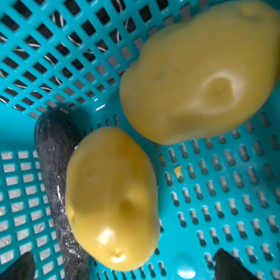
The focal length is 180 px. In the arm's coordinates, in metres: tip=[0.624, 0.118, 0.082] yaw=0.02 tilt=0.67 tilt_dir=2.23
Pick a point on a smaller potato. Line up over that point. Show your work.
Smaller potato: pixel (111, 197)
Spot straight below the gripper: (136, 248)
Error right in the image: about -0.011 m
Error up in the image: about 0.029 m
Image right, in the arm's axes = (cos(yaw), sin(yaw)) = (cos(0.02), sin(0.02)) = (1.000, 0.020)
Image up, in the arm's axes = (-sin(yaw), cos(yaw)) = (-0.020, 1.000)
Move = error right * image right + error up * image up = -0.011 * (1.000, 0.020) + 0.029 * (-0.020, 1.000) = (-0.012, 0.029) m
Goal = tip + move = (0.624, 0.118) + (-0.012, 0.029) = (0.612, 0.147) m
Distance to move = sqrt((-0.012)^2 + 0.029^2) = 0.031 m
Lined up before moving (within 0.02 m)? 0.031 >= 0.02, so no
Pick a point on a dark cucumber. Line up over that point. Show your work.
Dark cucumber: pixel (57, 157)
Spot straight below the gripper: (136, 248)
Error right in the image: about -0.067 m
Error up in the image: about 0.053 m
Image right, in the arm's axes = (cos(yaw), sin(yaw)) = (cos(0.02), sin(0.02)) = (1.000, 0.020)
Image up, in the arm's axes = (-sin(yaw), cos(yaw)) = (-0.020, 1.000)
Move = error right * image right + error up * image up = -0.067 * (1.000, 0.020) + 0.053 * (-0.020, 1.000) = (-0.068, 0.052) m
Goal = tip + move = (0.624, 0.118) + (-0.068, 0.052) = (0.556, 0.170) m
Distance to move = sqrt((-0.068)^2 + 0.052^2) = 0.086 m
Lined up before moving (within 0.02 m)? 0.086 >= 0.02, so no
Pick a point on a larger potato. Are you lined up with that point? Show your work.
Larger potato: pixel (204, 72)
Spot straight below the gripper: (136, 248)
Error right in the image: about 0.041 m
Error up in the image: about 0.088 m
Image right, in the arm's axes = (cos(yaw), sin(yaw)) = (cos(0.02), sin(0.02)) = (1.000, 0.020)
Image up, in the arm's axes = (-sin(yaw), cos(yaw)) = (-0.020, 1.000)
Move = error right * image right + error up * image up = 0.041 * (1.000, 0.020) + 0.088 * (-0.020, 1.000) = (0.039, 0.089) m
Goal = tip + move = (0.624, 0.118) + (0.039, 0.089) = (0.663, 0.207) m
Distance to move = sqrt(0.039^2 + 0.089^2) = 0.097 m
Lined up (within 0.02 m)? 0.097 >= 0.02, so no
